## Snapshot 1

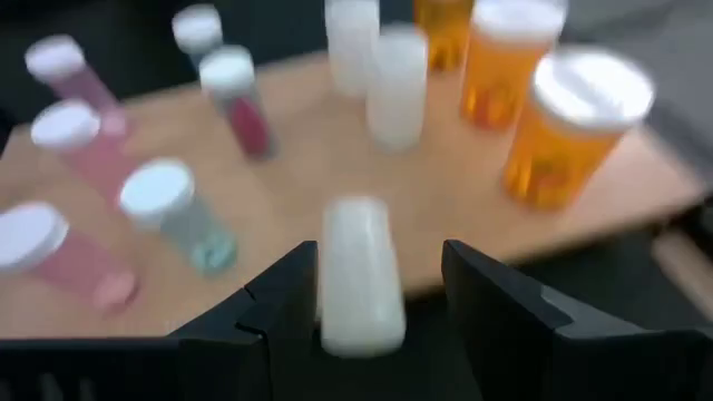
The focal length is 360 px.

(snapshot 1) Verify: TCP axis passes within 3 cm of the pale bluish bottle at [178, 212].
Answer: No.
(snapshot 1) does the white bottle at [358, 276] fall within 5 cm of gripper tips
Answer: Yes.
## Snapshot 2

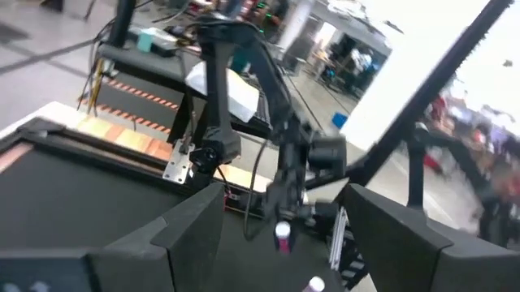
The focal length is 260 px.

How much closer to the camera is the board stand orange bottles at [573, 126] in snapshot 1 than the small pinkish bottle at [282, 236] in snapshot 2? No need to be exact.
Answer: 33 cm.
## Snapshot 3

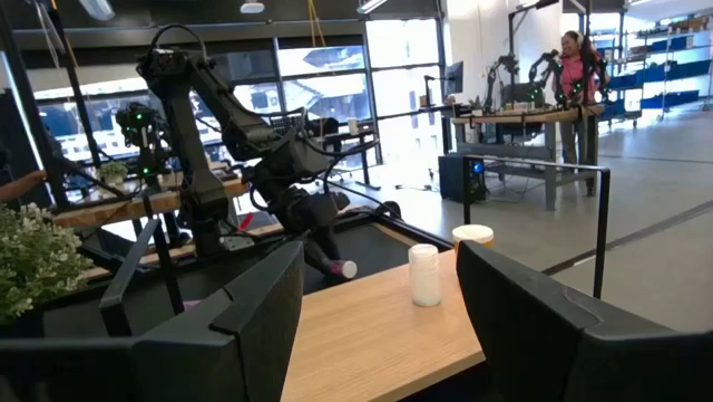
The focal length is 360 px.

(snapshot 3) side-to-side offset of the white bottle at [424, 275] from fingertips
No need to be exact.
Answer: Right 7 cm.
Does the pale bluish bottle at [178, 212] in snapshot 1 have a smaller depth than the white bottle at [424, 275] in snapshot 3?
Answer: Yes.
